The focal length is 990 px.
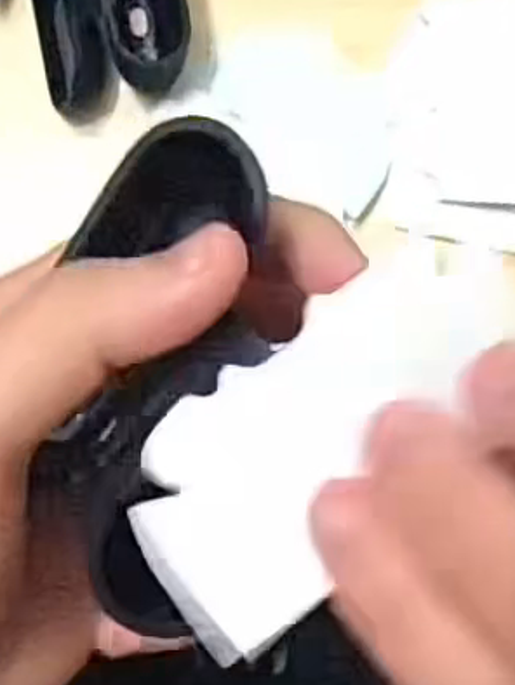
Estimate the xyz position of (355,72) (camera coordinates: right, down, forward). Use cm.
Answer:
(3.6, -9.9, 38.4)

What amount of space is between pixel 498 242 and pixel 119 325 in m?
0.250

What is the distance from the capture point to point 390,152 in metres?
0.376

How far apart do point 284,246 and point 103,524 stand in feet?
0.181

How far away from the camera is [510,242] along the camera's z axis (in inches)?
14.38

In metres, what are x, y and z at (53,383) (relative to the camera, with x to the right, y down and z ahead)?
(-0.029, 0.006, 0.140)

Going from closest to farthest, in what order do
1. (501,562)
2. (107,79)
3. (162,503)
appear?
1. (501,562)
2. (162,503)
3. (107,79)

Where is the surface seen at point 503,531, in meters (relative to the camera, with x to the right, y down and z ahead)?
(0.031, 0.024, 0.123)

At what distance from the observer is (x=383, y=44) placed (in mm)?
387

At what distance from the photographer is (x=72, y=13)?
374mm

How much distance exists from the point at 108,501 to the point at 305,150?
0.248 meters

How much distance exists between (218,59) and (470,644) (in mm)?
297

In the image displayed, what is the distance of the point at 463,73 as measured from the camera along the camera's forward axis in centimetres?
38.3

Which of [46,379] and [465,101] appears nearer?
[46,379]

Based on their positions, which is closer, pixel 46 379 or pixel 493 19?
pixel 46 379

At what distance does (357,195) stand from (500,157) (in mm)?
53

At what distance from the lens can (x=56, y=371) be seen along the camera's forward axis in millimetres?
140

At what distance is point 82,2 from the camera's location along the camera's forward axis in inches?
14.72

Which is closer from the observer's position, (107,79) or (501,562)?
(501,562)

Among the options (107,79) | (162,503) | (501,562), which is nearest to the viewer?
(501,562)

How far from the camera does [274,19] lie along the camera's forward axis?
1.269ft

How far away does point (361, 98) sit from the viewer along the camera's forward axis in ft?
1.250

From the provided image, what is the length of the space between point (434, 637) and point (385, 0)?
0.313 m
